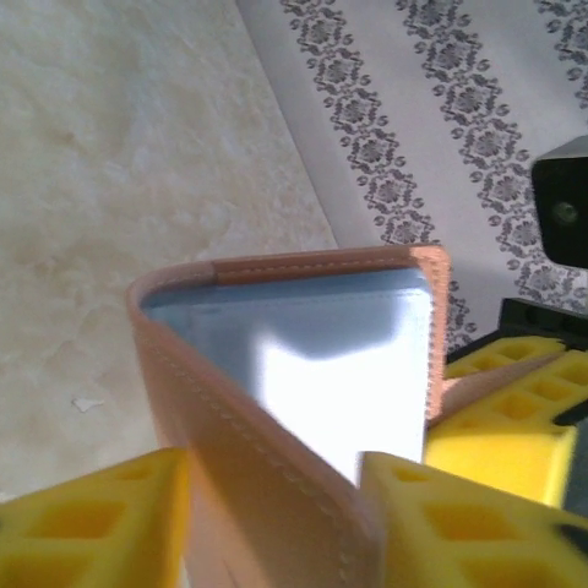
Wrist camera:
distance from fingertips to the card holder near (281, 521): 16 millimeters
